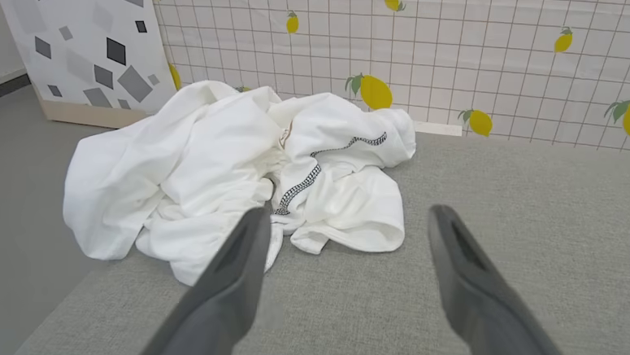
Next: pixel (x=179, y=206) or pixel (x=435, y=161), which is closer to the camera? pixel (x=179, y=206)
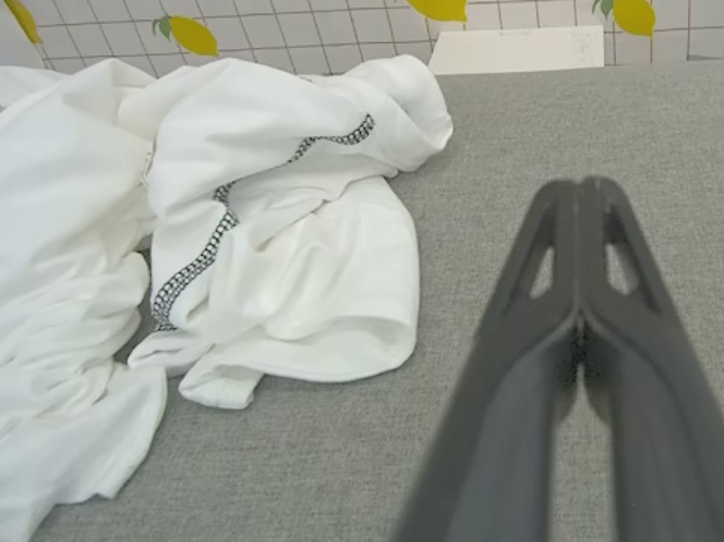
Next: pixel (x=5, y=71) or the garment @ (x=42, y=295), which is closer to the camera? garment @ (x=42, y=295)
